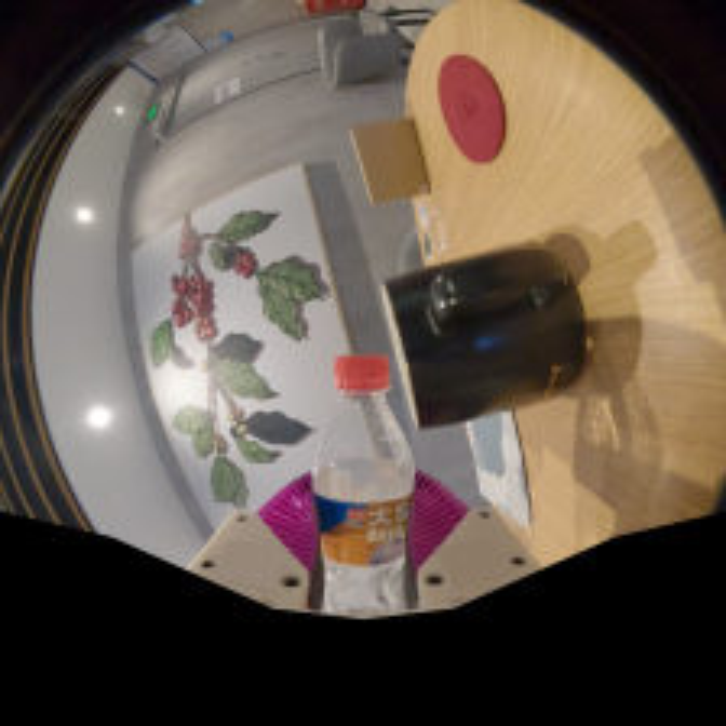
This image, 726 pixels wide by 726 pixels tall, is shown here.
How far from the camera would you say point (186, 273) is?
4.055 ft

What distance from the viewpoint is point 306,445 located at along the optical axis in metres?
1.305

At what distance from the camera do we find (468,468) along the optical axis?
1.370m

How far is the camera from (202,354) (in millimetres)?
1278

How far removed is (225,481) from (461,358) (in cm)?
163.3

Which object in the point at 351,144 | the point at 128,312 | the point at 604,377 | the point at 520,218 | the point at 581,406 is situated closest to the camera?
the point at 604,377

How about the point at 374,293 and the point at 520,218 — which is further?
the point at 374,293

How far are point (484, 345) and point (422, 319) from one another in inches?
1.16

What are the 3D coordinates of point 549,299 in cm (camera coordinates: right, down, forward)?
(9.0, -3.0, 11.3)

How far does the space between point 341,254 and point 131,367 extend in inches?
59.04

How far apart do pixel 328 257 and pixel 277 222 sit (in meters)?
0.316

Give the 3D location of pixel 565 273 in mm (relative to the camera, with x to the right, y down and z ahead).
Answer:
(106, -46, 115)

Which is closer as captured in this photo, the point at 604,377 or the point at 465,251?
the point at 604,377

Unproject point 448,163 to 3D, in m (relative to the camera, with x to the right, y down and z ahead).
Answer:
(0.086, -0.198, 0.222)

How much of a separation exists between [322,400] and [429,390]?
1.184 m

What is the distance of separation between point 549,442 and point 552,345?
0.357 ft

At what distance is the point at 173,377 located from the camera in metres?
1.304

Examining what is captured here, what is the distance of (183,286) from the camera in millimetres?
1245

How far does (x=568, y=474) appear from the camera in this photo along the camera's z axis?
0.483ft

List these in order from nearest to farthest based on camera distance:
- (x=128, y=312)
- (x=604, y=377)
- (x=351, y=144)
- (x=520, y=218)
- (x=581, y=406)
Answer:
1. (x=604, y=377)
2. (x=581, y=406)
3. (x=520, y=218)
4. (x=351, y=144)
5. (x=128, y=312)

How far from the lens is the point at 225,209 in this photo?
1189 mm

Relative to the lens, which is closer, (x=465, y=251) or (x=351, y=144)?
(x=465, y=251)

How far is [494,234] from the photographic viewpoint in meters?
0.201
